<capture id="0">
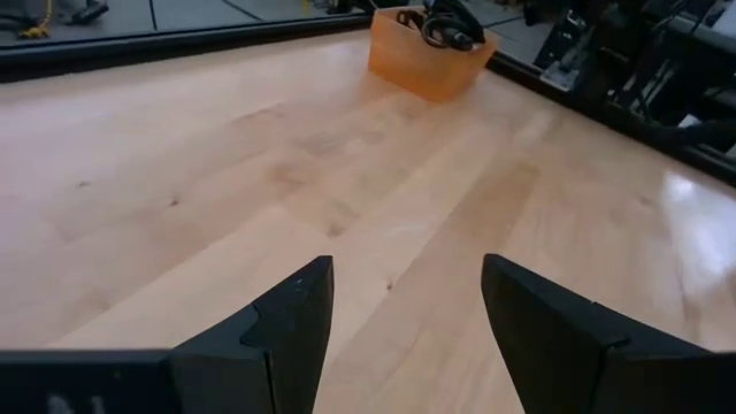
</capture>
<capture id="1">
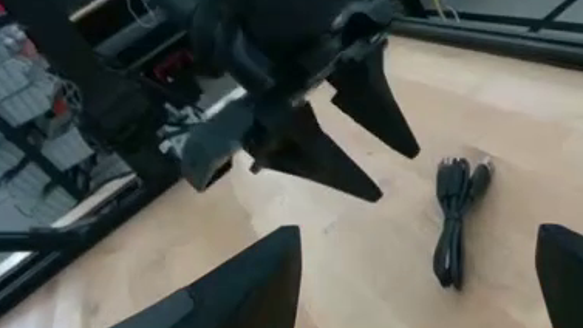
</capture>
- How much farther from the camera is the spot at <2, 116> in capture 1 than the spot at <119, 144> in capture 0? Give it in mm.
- 2409 mm
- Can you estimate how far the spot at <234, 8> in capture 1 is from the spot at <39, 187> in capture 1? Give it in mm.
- 2868 mm
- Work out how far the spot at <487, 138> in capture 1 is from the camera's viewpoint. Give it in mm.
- 402 mm
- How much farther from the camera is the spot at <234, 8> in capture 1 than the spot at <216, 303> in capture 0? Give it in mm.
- 107 mm
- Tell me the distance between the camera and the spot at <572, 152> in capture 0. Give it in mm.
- 466 mm
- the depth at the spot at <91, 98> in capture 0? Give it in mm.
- 278 mm
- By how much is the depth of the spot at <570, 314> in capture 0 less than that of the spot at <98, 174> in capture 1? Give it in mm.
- 2959 mm
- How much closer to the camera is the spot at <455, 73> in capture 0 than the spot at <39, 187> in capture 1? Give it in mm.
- 2407 mm
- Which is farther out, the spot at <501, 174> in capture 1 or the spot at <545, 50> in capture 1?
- The spot at <545, 50> in capture 1
